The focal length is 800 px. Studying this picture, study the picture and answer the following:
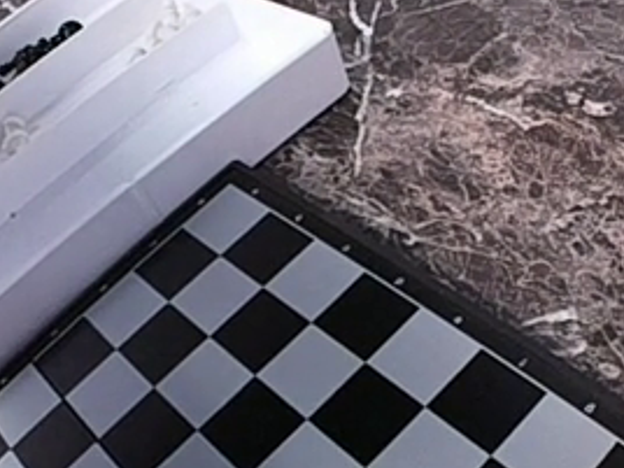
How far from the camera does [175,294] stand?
0.353m

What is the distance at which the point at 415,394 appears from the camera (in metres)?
0.287

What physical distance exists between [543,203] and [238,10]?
22.8 cm

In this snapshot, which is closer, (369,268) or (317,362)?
(317,362)

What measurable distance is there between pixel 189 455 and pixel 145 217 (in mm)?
134

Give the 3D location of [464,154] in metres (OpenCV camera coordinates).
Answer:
(0.074, -0.039, 0.385)

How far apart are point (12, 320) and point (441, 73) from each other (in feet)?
0.846

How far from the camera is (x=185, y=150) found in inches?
15.12

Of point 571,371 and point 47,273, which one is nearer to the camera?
point 571,371

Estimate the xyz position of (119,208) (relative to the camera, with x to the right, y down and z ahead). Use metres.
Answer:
(-0.092, -0.013, 0.375)

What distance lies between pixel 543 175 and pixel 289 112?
0.136 m

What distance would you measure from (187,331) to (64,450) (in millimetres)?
73

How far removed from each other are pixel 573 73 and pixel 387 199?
12.7 cm

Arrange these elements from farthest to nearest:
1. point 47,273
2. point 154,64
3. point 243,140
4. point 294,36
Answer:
point 154,64, point 294,36, point 243,140, point 47,273

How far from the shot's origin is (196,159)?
15.41 inches

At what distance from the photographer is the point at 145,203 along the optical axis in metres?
0.381

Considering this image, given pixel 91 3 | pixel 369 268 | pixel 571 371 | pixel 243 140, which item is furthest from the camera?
pixel 91 3

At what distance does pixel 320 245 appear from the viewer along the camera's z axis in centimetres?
34.9

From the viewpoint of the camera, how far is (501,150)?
38.0cm

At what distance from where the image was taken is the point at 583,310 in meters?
0.310

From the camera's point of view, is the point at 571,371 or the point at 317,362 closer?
the point at 571,371

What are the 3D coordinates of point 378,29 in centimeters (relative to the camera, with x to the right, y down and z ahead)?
(4.0, -12.5, 47.5)

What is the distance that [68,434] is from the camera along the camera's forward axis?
0.317 metres
